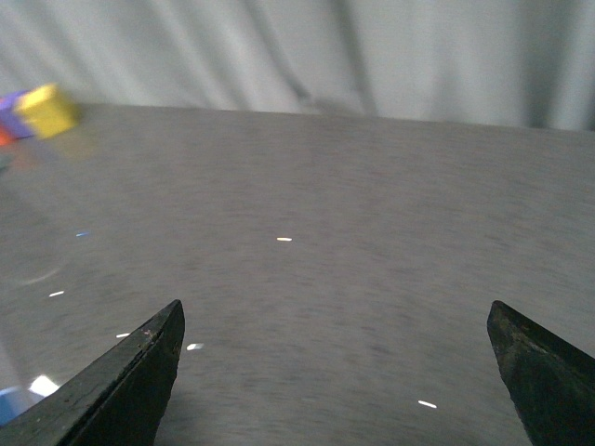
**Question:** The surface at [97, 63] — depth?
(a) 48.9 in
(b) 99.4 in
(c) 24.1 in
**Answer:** (c)

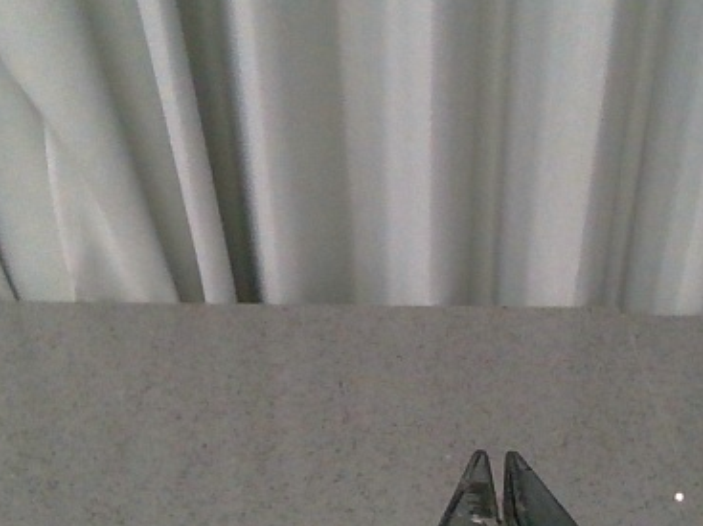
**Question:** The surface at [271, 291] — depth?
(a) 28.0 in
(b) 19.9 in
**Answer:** (a)

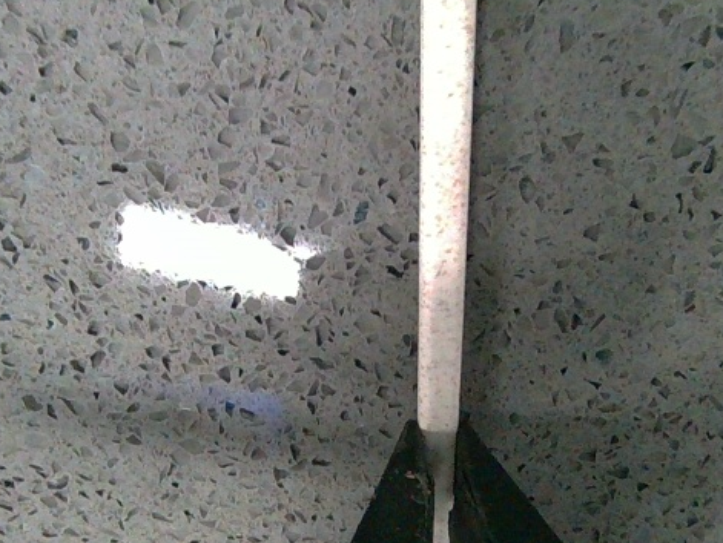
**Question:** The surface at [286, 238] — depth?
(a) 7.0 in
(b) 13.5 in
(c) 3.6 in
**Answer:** (c)

